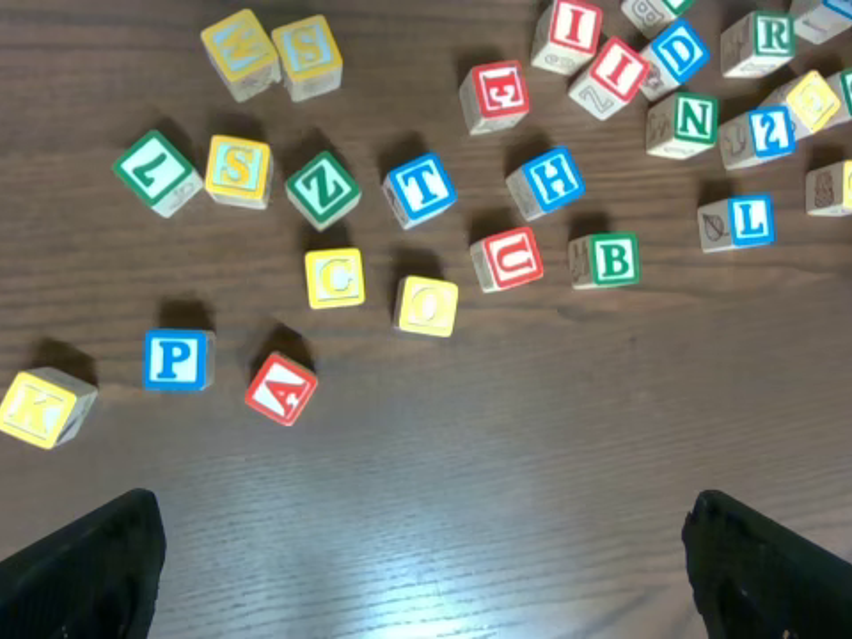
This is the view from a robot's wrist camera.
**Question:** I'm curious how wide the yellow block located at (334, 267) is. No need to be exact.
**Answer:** 29 millimeters.

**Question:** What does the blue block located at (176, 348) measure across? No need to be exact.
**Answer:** 34 millimeters.

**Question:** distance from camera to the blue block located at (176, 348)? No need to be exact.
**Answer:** 297 millimeters.

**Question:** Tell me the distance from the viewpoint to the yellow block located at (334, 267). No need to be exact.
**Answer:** 311 millimeters.

